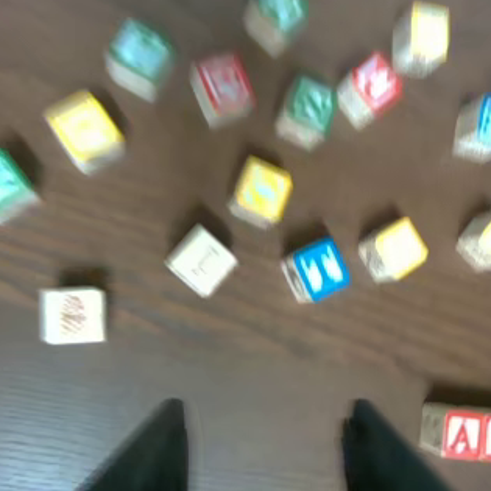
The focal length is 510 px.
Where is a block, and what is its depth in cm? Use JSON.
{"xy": [201, 262], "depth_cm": 30.8}
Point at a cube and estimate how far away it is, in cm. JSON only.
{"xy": [371, 84], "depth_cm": 35.0}
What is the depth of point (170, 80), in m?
0.348
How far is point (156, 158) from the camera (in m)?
0.339
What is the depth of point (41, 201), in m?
0.318
